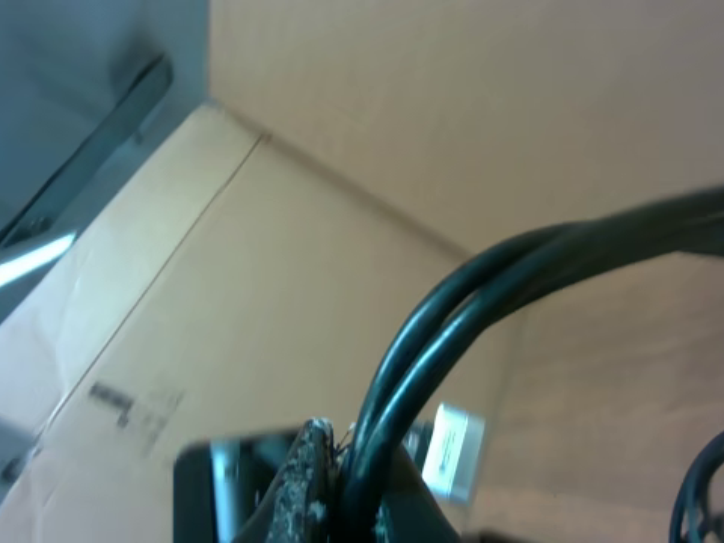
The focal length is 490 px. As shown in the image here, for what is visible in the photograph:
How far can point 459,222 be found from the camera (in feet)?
2.923

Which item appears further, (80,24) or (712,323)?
(80,24)

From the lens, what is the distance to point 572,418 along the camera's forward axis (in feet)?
2.394

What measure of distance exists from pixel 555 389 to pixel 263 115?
26.85 inches

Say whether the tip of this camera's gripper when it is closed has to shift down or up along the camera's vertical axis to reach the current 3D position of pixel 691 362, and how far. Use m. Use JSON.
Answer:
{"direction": "down", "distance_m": 0.074}

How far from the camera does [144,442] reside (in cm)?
71.8

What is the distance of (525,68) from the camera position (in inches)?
22.63

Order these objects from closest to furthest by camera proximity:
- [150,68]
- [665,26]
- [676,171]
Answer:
[665,26]
[676,171]
[150,68]

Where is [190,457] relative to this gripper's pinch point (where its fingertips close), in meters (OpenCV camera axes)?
(-0.083, 0.055, 0.140)

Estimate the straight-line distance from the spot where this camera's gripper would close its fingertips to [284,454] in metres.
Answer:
0.154

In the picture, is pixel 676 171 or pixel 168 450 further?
pixel 168 450

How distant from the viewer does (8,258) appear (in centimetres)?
168.7

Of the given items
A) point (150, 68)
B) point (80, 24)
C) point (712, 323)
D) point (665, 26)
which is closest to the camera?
point (665, 26)

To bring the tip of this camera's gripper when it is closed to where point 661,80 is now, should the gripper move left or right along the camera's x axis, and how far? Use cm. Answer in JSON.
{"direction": "right", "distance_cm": 32.4}

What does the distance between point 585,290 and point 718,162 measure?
327 mm

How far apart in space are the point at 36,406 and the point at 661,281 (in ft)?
2.927

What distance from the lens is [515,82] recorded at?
59.7cm

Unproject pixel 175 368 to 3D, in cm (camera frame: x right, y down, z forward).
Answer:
(-29.0, 15.1, 76.3)

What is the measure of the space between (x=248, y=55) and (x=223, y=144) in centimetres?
19.6

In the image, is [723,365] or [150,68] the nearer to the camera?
[723,365]

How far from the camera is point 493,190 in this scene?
0.780 m

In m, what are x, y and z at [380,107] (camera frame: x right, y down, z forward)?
(0.028, -0.243, 0.726)

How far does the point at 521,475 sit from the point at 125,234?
2.437 feet

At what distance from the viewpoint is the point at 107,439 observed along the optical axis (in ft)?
2.295

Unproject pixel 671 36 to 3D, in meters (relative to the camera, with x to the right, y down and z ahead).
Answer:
(0.310, -0.235, 0.481)

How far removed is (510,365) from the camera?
3.211 feet

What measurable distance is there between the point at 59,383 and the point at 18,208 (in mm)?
2425
